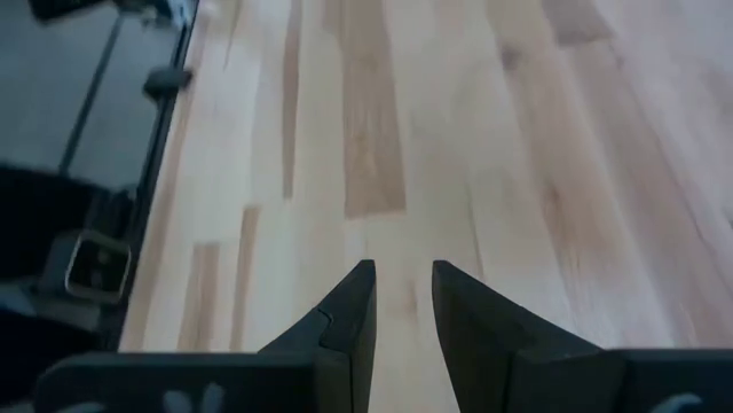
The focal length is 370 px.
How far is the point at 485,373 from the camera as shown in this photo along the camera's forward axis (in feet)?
0.229

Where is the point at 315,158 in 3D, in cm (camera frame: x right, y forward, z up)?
(-4.2, 30.7, 4.1)

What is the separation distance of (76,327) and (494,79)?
1.259 ft

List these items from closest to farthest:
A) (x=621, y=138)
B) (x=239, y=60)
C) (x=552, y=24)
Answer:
(x=621, y=138), (x=552, y=24), (x=239, y=60)

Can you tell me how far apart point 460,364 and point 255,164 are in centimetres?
27.7

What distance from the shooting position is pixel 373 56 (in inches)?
13.29

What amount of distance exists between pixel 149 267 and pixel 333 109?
204 mm

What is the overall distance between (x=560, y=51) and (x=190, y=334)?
35.1 centimetres

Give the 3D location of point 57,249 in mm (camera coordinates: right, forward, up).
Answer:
(-225, 268, -30)

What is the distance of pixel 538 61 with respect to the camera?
286 millimetres

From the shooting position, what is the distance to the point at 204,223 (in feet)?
1.021

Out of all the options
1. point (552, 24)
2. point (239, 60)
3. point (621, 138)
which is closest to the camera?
point (621, 138)

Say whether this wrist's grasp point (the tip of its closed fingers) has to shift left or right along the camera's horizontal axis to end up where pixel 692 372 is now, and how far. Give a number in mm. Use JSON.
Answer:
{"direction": "right", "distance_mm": 21}

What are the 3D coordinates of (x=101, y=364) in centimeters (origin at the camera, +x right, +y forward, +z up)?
(-2.6, 3.6, -1.5)

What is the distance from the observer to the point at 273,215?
0.295 meters

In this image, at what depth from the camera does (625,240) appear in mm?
217

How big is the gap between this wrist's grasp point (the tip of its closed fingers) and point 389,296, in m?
0.139

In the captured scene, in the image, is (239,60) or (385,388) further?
(239,60)

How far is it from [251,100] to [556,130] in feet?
0.878

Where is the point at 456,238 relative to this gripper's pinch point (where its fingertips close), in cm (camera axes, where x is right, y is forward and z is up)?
(4.8, 13.7, -0.1)

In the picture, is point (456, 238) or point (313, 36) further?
point (313, 36)

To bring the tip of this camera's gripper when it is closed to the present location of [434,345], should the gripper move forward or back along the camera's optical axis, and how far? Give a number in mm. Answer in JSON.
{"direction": "forward", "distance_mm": 113}

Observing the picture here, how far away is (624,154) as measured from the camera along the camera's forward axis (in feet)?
0.783

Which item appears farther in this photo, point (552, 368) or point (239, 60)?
point (239, 60)

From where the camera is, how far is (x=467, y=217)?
0.250 metres

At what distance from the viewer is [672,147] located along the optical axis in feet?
0.760
